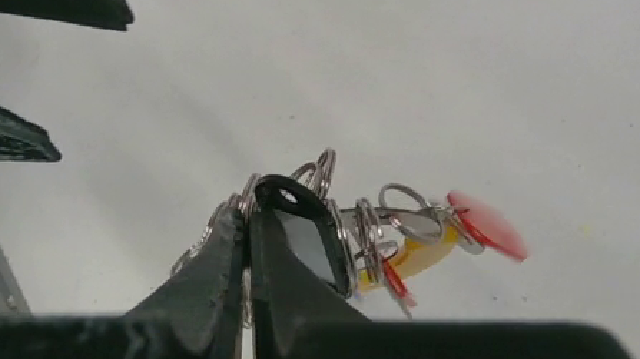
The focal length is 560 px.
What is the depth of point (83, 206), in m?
0.459
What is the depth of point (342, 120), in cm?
41.7
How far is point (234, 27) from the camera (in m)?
0.492
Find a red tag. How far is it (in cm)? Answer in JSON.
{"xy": [498, 235], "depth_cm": 34.7}
